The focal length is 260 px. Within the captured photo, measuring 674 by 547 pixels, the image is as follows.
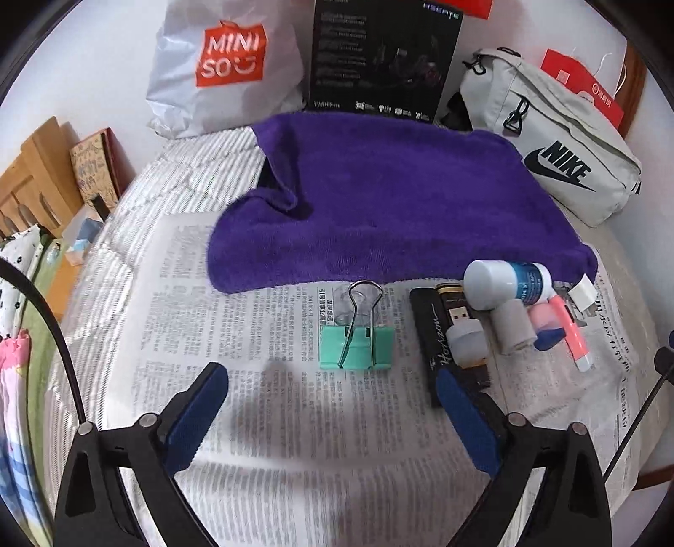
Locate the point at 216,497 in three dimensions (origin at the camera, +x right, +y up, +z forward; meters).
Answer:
(-0.063, -0.111, 0.095)

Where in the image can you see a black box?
(383, 55)

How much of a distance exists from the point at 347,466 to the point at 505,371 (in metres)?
0.126

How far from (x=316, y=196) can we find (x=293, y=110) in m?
0.234

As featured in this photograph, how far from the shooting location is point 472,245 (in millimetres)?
160

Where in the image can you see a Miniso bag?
[223, 67]

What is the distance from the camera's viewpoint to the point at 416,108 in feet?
1.076

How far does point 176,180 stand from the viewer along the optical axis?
238mm

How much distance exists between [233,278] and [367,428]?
123 mm

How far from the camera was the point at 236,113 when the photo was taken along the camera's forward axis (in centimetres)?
27.5

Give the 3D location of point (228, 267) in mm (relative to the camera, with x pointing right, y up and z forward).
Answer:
(-67, 16, 157)

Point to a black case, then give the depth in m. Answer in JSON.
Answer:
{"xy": [434, 336], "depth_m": 0.151}

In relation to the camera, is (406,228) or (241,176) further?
(241,176)

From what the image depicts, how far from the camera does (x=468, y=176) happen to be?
26.7 cm

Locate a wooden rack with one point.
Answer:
(30, 180)

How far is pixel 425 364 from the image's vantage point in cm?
14.9

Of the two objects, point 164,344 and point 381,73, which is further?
point 381,73

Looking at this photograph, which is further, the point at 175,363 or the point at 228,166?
the point at 228,166

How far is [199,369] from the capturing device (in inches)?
5.41

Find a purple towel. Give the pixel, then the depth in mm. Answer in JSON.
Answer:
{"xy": [388, 202], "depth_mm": 219}

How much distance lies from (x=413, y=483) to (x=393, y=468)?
16 millimetres

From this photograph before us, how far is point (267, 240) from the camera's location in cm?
15.1

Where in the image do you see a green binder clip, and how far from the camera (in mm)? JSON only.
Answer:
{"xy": [357, 344], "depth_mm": 140}
